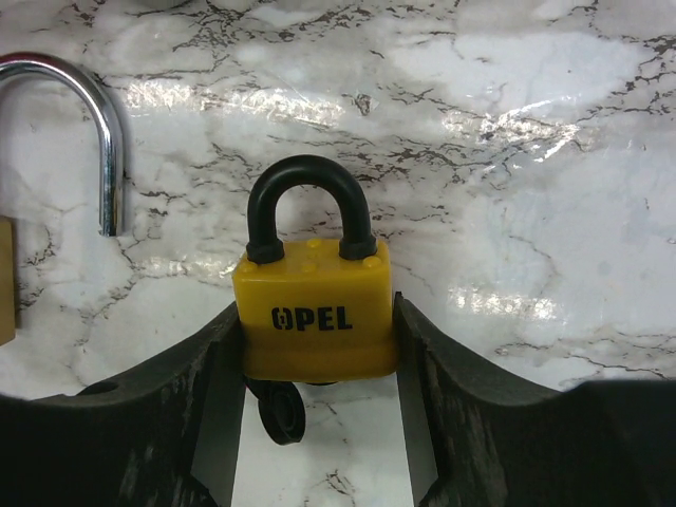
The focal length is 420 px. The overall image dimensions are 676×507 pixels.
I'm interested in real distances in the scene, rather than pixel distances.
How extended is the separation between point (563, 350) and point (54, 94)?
20.6cm

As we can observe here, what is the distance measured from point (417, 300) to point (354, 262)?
0.148 feet

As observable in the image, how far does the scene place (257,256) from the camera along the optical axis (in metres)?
0.118

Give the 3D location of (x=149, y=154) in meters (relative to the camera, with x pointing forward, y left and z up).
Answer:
(0.148, 0.069, 0.036)

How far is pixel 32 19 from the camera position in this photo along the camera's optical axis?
0.463 ft

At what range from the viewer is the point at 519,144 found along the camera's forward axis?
135 mm

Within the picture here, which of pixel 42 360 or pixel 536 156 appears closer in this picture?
pixel 536 156

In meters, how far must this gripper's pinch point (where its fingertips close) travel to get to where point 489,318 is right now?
0.060

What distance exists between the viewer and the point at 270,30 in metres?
0.134

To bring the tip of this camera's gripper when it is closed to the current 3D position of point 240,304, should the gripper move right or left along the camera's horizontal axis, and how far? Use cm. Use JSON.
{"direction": "left", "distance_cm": 2.3}

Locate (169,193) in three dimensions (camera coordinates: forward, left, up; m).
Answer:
(0.151, 0.063, 0.023)

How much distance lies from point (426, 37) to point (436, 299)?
88 millimetres

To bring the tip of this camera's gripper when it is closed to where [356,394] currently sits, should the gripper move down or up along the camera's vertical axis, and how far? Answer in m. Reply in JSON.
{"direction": "down", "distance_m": 0.035}

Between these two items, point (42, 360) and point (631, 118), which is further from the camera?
point (42, 360)

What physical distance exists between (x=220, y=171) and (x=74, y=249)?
69mm

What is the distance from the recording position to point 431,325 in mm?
114

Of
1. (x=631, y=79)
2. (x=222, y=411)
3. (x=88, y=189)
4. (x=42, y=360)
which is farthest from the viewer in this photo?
(x=42, y=360)

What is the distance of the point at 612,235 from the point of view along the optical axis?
139 millimetres

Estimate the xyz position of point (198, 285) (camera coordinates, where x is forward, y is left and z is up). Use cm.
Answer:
(15.9, 5.5, -1.1)

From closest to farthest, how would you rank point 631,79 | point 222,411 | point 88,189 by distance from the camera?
1. point 222,411
2. point 631,79
3. point 88,189

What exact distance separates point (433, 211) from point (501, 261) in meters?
0.030

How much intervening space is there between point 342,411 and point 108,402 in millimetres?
117

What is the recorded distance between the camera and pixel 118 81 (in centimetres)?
14.3

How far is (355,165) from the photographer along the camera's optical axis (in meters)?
0.142

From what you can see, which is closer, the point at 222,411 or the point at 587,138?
the point at 222,411

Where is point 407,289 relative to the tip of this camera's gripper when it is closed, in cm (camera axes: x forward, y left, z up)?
(0.2, -3.0, 0.7)

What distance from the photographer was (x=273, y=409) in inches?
5.48
